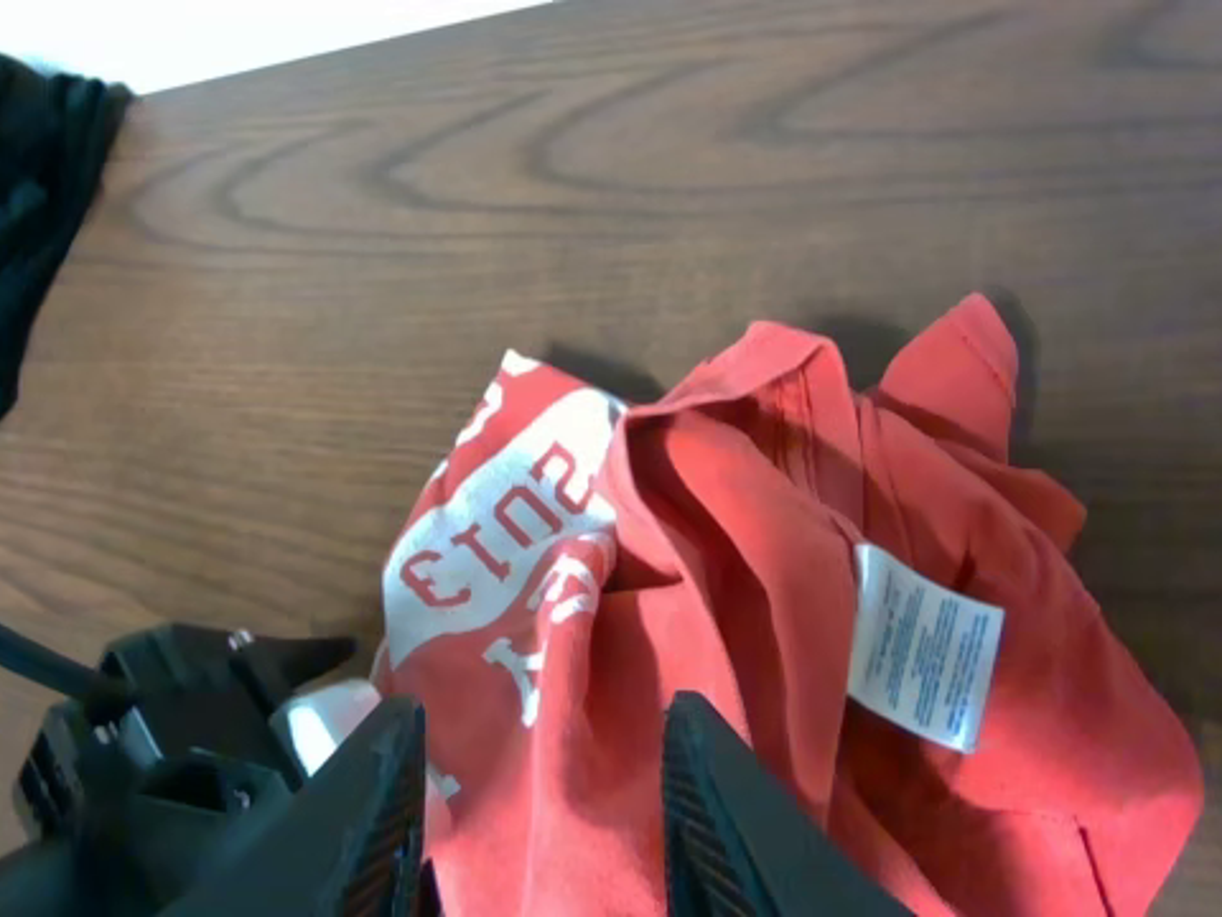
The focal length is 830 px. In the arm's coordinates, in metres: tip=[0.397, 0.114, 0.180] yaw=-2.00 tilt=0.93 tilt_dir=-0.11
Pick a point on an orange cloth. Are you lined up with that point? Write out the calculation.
Orange cloth: at (770, 469)
Spot straight below the gripper: (788, 812)
Gap right in the image ≈ 0.016 m (measured parallel to the ground, though from here the point appears left of the landing spot)
Gap up in the image ≈ 0.075 m
Image right, in the arm's axes = (cos(yaw), sin(yaw)) = (cos(-2.00), sin(-2.00)) = (-0.416, -0.909)
Image up, in the arm's axes = (-sin(yaw), cos(yaw)) = (0.909, -0.416)
Move = gap right × image right + gap up × image up = 0.016 × (-0.416, -0.909) + 0.075 × (0.909, -0.416) = (0.062, -0.046) m
Goal = tip + move = (0.397, 0.114) + (0.062, -0.046) = (0.459, 0.068) m
Length of the move = √(0.062² + (-0.046)²) = 0.077 m
Lined up (within 0.02 m)? 0.077 ≥ 0.02, so no
